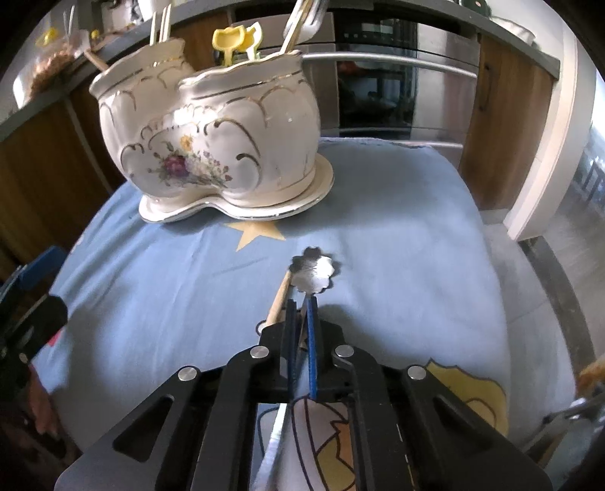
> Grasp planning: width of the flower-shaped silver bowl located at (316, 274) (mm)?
30 mm
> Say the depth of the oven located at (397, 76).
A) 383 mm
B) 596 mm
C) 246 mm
A
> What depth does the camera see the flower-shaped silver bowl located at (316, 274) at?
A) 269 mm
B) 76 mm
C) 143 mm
C
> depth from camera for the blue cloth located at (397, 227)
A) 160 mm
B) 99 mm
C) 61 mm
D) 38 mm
A
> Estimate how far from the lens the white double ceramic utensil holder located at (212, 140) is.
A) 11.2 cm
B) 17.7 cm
A
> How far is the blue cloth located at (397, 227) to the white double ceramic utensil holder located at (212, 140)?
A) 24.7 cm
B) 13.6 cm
B
